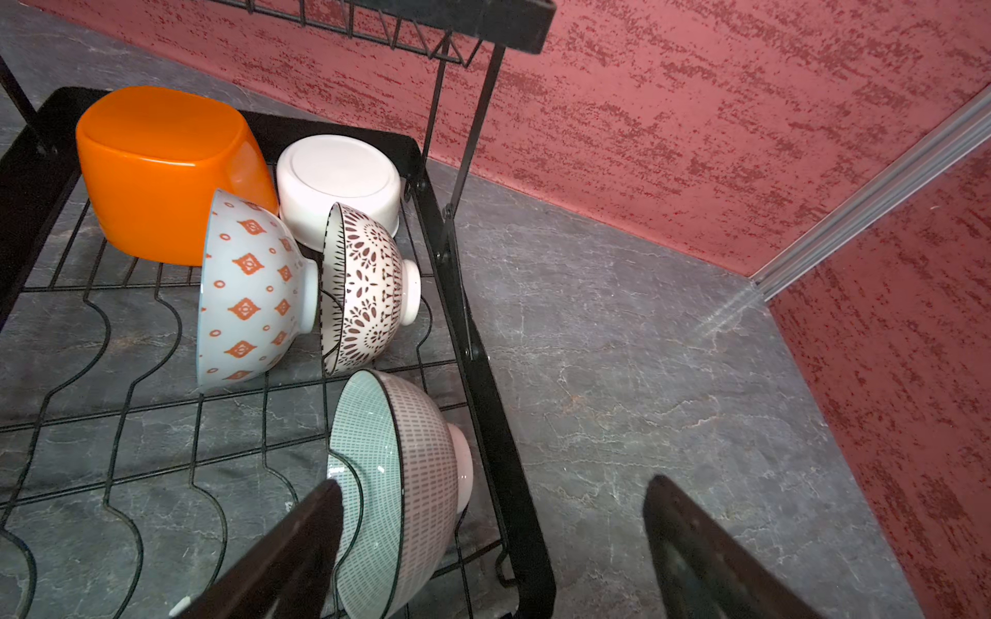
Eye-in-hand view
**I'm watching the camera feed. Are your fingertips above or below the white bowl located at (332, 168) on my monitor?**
below

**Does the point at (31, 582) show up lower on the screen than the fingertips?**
yes

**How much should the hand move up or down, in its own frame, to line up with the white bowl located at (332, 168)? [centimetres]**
up 4.7

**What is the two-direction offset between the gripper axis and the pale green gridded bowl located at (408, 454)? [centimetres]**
left 3.4, then down 3.7

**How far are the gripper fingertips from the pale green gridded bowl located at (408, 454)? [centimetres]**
6.9

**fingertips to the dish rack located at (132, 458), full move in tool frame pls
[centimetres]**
left 21.5, then down 8.8, then forward 8.9

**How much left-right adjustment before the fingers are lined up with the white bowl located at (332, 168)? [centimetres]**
left 13.3

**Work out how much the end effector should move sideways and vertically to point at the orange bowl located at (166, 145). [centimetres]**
left 20.8, then up 7.0

